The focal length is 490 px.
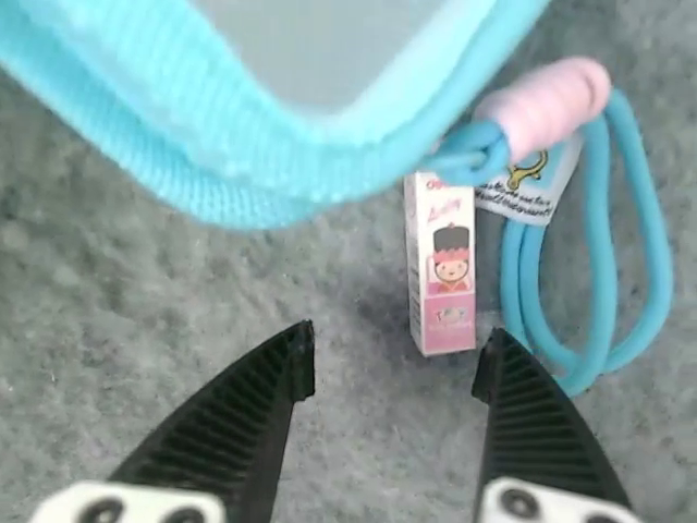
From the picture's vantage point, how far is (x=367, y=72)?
0.455ft

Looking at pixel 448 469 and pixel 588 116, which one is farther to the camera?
pixel 448 469

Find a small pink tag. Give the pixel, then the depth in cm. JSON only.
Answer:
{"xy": [441, 267], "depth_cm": 13.9}

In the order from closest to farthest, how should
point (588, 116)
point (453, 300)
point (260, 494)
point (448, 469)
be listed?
point (260, 494) → point (588, 116) → point (453, 300) → point (448, 469)

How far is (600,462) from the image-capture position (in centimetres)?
8.6

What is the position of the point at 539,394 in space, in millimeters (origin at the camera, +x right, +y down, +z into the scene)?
(38, 28, 104)

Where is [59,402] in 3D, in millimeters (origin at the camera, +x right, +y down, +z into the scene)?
(-94, 44, 155)

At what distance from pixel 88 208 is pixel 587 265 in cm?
15.4

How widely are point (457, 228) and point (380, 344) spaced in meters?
0.047

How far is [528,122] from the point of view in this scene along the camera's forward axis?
102 mm

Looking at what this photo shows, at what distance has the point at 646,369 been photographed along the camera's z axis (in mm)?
166

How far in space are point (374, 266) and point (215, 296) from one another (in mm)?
50

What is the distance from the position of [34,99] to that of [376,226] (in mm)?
104

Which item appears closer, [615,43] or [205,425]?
[205,425]

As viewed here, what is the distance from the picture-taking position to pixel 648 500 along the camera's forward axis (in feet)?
0.572

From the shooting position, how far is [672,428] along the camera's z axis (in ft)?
0.559

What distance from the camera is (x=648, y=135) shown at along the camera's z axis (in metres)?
0.153

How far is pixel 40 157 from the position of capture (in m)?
0.142
